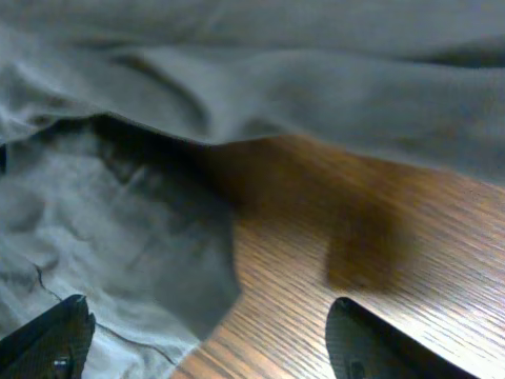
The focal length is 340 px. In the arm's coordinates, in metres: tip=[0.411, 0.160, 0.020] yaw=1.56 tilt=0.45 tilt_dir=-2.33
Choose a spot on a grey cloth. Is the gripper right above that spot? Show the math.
Grey cloth: at (406, 79)
Going straight down, the gripper lands at: (233, 280)
Error right in the picture ≈ 0.048 m
Error up in the picture ≈ 0.064 m
Picture right, in the arm's axes = (cos(yaw), sin(yaw)) = (cos(1.56), sin(1.56)) = (0.011, 1.000)
Picture up, in the arm's axes = (-sin(yaw), cos(yaw)) = (-1.000, 0.011)
Move = error right × picture right + error up × picture up = 0.048 × (0.011, 1.000) + 0.064 × (-1.000, 0.011) = (-0.063, 0.049) m
Goal = tip + move = (0.411, 0.160) + (-0.063, 0.049) = (0.348, 0.209) m
Distance to move = √((-0.063)² + 0.049²) = 0.080 m
Lined up (within 0.02 m)? 0.080 ≥ 0.02, so no
